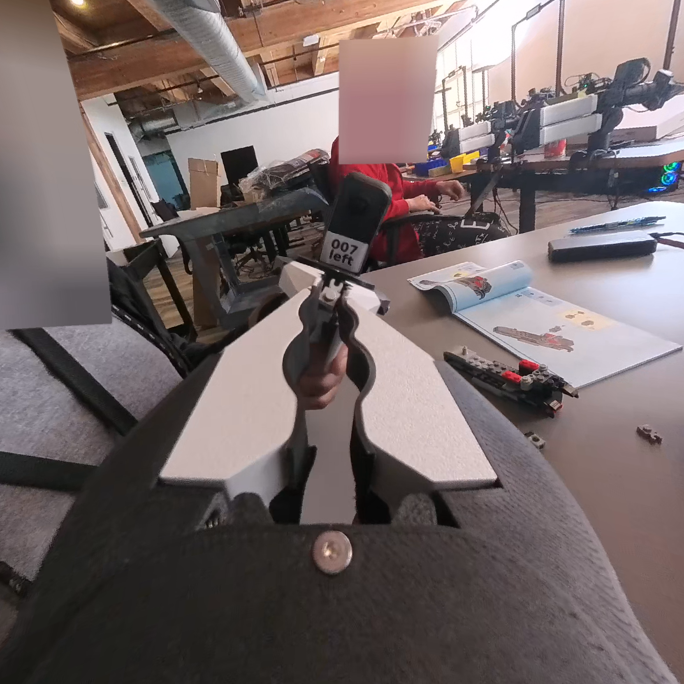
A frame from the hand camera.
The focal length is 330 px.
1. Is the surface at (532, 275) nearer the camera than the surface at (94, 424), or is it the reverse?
It looks like the surface at (94, 424) is nearer.
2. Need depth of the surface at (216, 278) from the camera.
2.806m, roughly.
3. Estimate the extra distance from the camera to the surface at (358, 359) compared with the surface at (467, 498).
The surface at (358, 359) is 0.039m farther back.
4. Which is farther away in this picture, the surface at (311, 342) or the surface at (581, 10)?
I'd go with the surface at (581, 10).
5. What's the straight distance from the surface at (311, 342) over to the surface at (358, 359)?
The distance is about 0.128m.
